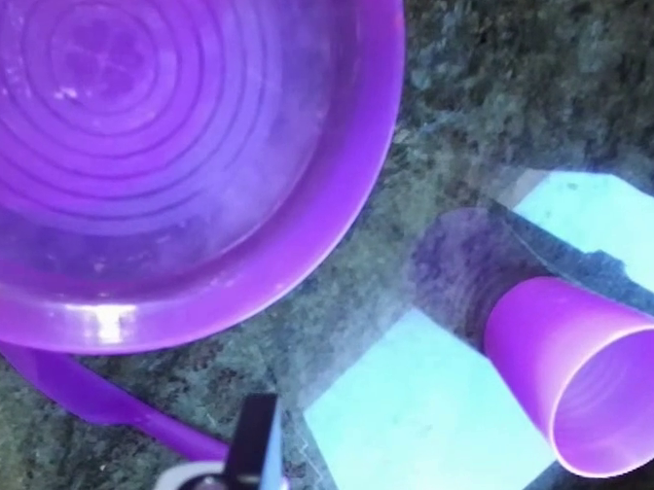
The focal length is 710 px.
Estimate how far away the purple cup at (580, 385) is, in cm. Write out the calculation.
Physical span ≈ 7.5 cm
Opposite edges: (553, 449), (617, 301)
Span in pixels = √((617 − 553)² + (449 − 301)²) = 161 px
Depth = focal length × physical span ÷ span in pixels = 710 × 7.5 ÷ 161 = 33.1 cm
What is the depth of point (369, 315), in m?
0.35
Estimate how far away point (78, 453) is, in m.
0.34
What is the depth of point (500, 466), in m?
0.42
